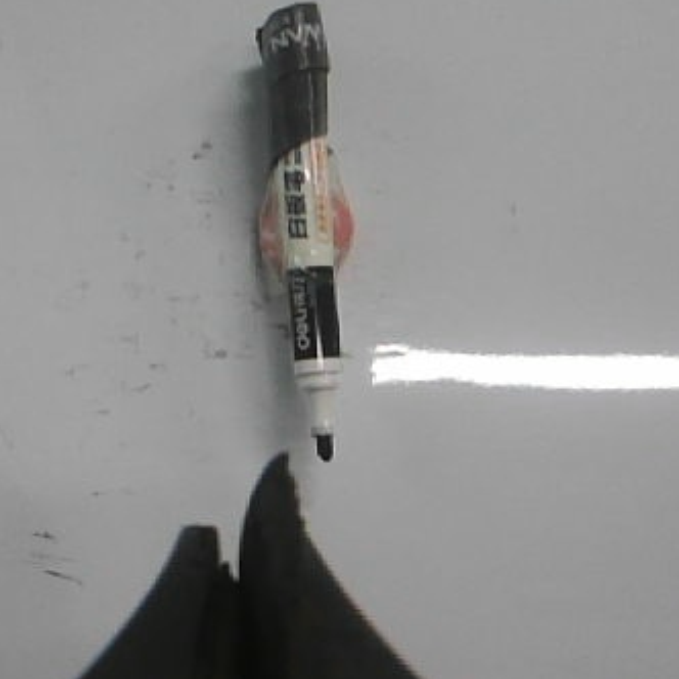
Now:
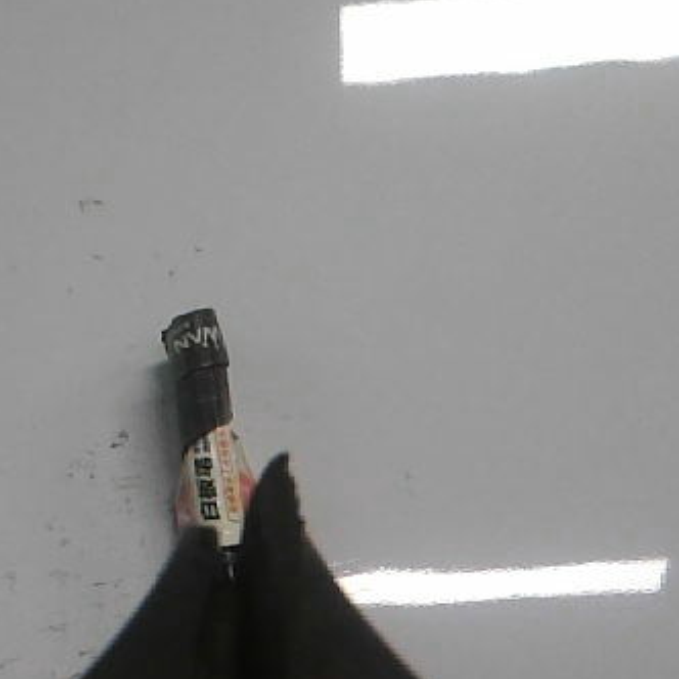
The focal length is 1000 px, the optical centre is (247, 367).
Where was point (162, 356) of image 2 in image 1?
[255, 59]
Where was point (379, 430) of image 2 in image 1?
[487, 159]
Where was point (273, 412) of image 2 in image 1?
[373, 128]
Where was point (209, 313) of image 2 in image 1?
[313, 9]
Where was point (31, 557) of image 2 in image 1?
[105, 266]
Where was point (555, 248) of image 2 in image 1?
out of view
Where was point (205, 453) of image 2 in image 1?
[297, 165]
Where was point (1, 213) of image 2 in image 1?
out of view
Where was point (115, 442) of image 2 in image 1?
[198, 153]
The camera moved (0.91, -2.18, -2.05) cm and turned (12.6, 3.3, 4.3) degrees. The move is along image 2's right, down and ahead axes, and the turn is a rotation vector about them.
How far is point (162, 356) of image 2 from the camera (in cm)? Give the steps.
Same point in image 1: (255, 59)
Lens distortion: small
Without the rotation = (255, 59) rotated by (-12.6, -3.3, -4.3) degrees = (184, 290)
Disparity in y = 290 - 356 = -66 px
Pixels from centre = 290 - 367 = -77 px
Depth = (focal length × move down - pixels from centre × move ahead) / disparity = (1000 × (-2.18) - (-77) × (-2.05)) / (-66) = (-2180 - 157.85) / (-66) = -2337.85 / (-66) = 35.4 cm
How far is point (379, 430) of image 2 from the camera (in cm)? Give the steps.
Same point in image 1: (487, 159)
Lens distortion: small
Without the rotation = (487, 159) rotated by (-12.6, -3.3, -4.3) degrees = (414, 368)
Disparity in y = 368 - 430 = -62 px
Pixels from centre = 368 - 367 = 1 px
Depth = (focal length × move down - pixels from centre × move ahead) / disparity = (1000 × (-2.18) - 1 × (-2.05)) / (-62) = (-2180 - (-2.05)) / (-62) = -2177.95 / (-62) = 35.1 cm
